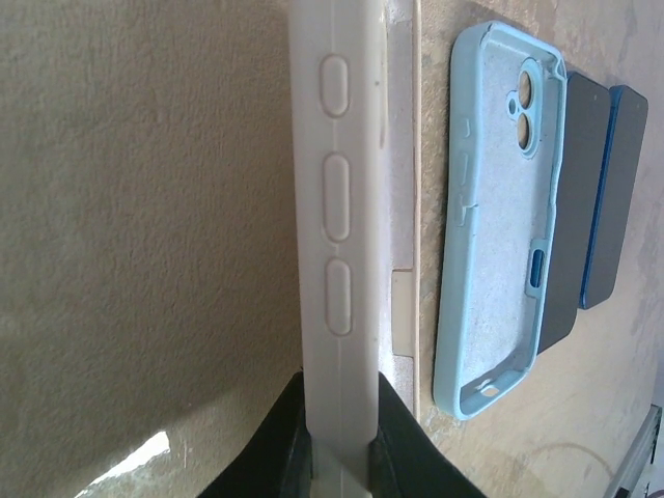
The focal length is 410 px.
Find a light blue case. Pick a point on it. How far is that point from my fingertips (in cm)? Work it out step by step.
Where the fingertips would meet: at (338, 393), depth ≈ 9.5 cm
Light blue case: at (503, 178), depth ≈ 16.9 cm
Ahead = object depth − fingertip depth = 16.9 − 9.5 = 7.4 cm
Right of the fingertips ≈ 7.0 cm
Down from the fingertips ≈ -6.4 cm
Distance = √(ahead² + right² + down²) = √(7.4² + 7.0² + (-6.4)²) = 12.0 cm
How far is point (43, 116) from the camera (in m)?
0.066
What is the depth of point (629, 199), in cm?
29.6
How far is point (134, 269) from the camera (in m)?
0.079
